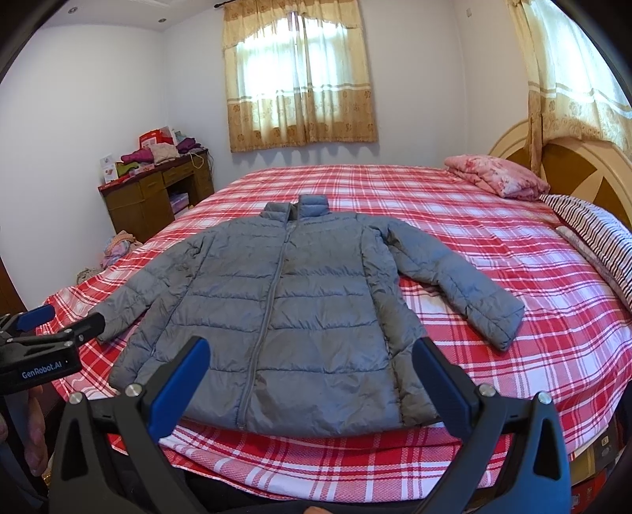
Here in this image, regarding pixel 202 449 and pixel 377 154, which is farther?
pixel 377 154

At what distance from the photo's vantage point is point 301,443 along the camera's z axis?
0.229 m

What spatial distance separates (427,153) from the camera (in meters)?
2.017

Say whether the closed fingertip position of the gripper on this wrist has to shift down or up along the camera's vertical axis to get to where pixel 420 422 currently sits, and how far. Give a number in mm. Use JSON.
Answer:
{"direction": "down", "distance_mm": 114}

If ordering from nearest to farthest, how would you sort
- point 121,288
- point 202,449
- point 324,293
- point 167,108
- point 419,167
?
point 202,449, point 324,293, point 121,288, point 419,167, point 167,108

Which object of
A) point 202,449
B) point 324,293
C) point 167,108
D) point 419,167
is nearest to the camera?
point 202,449

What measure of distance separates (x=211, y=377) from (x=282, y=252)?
0.990 feet

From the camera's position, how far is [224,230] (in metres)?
0.604

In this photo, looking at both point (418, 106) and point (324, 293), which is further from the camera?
point (418, 106)

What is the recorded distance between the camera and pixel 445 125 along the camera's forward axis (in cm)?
180.2

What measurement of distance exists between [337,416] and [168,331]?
0.289 meters

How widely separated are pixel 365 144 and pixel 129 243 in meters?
2.401

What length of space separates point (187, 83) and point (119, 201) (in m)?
1.619

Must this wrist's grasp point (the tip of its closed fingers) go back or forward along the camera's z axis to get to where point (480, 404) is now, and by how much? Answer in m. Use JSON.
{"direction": "back", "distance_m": 0.069}

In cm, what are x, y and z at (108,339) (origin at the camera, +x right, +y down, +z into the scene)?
(-37.8, 13.2, 32.8)

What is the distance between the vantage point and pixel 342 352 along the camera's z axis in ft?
0.914

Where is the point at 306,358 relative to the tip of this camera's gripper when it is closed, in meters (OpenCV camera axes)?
(-0.003, 0.070, 0.150)

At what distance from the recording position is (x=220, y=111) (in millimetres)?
2108

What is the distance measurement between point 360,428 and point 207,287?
1.134 ft

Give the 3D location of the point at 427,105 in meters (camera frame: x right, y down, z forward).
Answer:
(1.171, -1.604, 1.741)

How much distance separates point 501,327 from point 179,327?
0.504m

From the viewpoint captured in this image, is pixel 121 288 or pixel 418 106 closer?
pixel 121 288

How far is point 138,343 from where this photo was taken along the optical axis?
11.98 inches

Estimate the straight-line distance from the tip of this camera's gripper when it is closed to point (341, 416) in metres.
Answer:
0.147

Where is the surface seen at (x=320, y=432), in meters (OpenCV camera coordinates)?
(0.013, 0.169, 0.210)

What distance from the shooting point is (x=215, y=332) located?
0.330 meters

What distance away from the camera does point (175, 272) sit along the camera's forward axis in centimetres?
49.6
